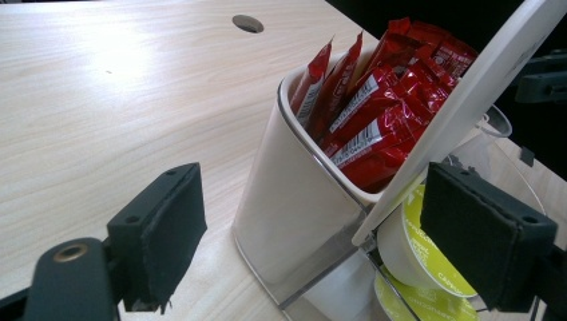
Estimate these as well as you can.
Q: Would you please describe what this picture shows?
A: A dark gripper is positioned around a white container of shiny red packets on a light wooden table, with yellow-green lidded capsules beside it.
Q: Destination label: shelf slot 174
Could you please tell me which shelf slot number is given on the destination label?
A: Slot 174
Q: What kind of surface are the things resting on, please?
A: A light wood-grain tabletop
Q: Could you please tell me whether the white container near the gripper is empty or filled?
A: Filled with packets
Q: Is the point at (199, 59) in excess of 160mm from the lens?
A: Yes.
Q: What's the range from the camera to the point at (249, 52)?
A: 393mm.
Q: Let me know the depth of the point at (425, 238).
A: 134mm.
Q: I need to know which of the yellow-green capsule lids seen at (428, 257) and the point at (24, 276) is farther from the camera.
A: The point at (24, 276).
